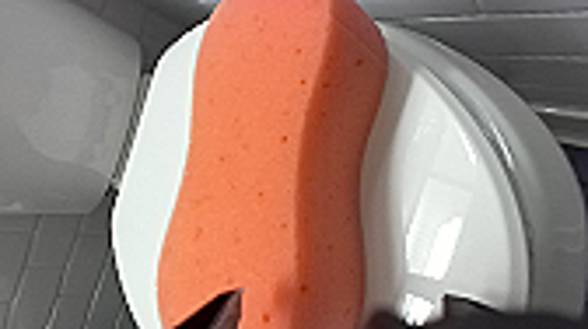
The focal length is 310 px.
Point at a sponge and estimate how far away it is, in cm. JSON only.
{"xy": [271, 166], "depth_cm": 15.2}
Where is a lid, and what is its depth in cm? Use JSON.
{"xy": [439, 201], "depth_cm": 15.6}
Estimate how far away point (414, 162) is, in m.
0.167
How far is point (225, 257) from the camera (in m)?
0.161
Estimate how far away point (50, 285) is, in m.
0.687
